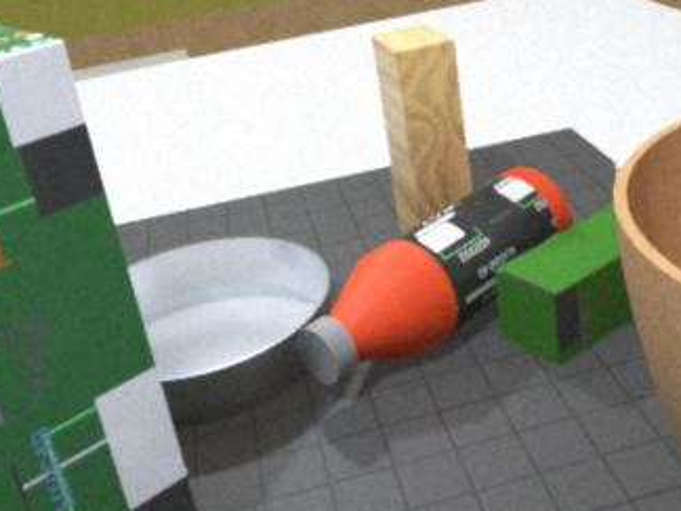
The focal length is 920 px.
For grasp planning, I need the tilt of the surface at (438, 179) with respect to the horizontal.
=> ~90 degrees
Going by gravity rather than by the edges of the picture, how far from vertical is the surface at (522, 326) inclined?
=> ~0 degrees
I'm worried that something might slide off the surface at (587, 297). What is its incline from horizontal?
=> ~90 degrees
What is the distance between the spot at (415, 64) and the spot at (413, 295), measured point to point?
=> ~6 inches
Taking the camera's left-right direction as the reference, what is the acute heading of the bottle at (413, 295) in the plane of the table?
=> ~43 degrees
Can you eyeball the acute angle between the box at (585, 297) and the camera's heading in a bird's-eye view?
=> ~60 degrees
